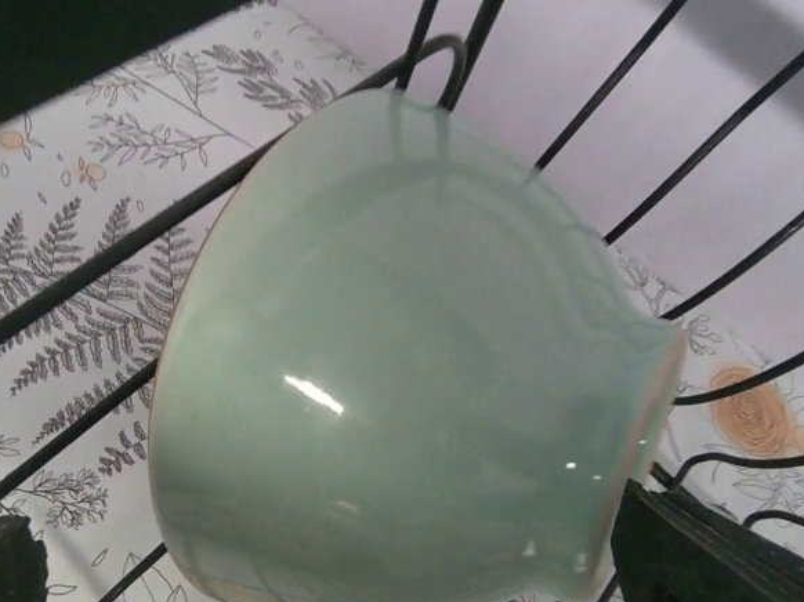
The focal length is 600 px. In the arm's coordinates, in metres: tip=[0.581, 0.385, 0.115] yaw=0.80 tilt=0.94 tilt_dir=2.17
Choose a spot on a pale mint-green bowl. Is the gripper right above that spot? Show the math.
Pale mint-green bowl: at (404, 374)
Going straight down, the gripper lands at: (326, 547)
Error right in the picture: about 0.007 m
Error up in the picture: about 0.022 m
Picture right, in the arm's axes = (cos(yaw), sin(yaw)) = (cos(0.80), sin(0.80)) = (0.697, 0.717)
Picture up, in the arm's axes = (-sin(yaw), cos(yaw)) = (-0.717, 0.697)
Move = error right * picture right + error up * picture up = 0.007 * (0.697, 0.717) + 0.022 * (-0.717, 0.697) = (-0.011, 0.020) m
New position = tip + move = (0.581, 0.385) + (-0.011, 0.020) = (0.570, 0.405) m
Length of the move = sqrt((-0.011)^2 + 0.020^2) = 0.023 m
Lined up (within 0.02 m)? 0.023 >= 0.02, so no
